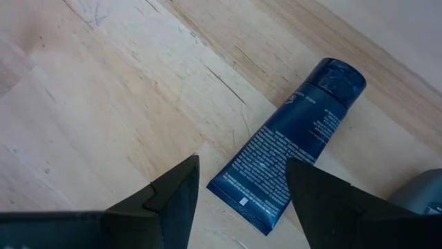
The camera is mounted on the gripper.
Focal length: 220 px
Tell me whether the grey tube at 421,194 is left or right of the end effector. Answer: right
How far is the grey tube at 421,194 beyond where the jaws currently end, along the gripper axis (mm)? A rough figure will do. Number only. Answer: 12
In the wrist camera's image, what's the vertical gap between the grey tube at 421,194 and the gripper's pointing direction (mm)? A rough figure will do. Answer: 26 down
